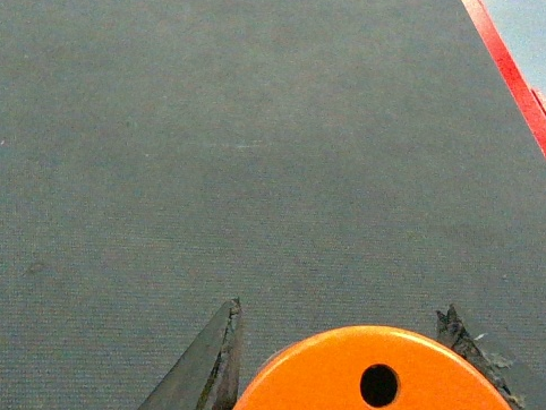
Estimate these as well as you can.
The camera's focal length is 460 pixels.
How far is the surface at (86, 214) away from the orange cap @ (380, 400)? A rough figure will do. Estimated: 0.28 m.
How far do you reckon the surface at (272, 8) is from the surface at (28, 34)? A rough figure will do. 0.25 m or so.
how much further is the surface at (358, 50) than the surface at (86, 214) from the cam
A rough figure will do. Around 0.16 m deeper.
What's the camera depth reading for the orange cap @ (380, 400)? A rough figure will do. Its depth is about 0.07 m.
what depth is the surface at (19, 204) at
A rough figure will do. The camera is 0.31 m from the surface at (19, 204).
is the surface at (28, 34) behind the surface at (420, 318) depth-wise yes
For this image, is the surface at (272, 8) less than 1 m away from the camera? yes
